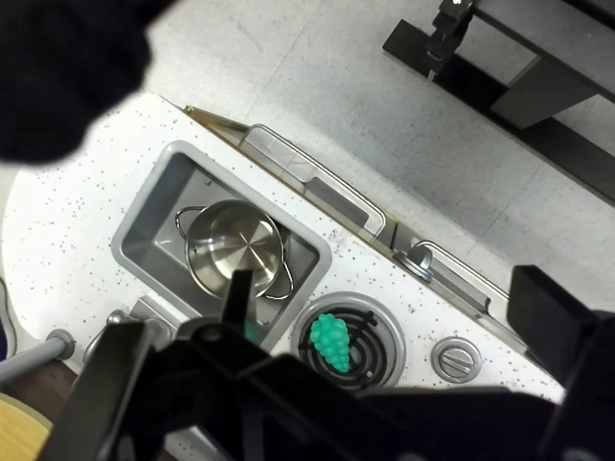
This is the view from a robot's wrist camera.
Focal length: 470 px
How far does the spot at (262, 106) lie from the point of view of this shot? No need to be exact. Approximately 1148 mm.
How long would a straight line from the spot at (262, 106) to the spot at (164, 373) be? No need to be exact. Approximately 1095 mm.
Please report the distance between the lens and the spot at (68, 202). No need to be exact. Approximately 635 mm.
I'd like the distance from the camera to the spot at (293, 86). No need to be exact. Approximately 1126 mm.
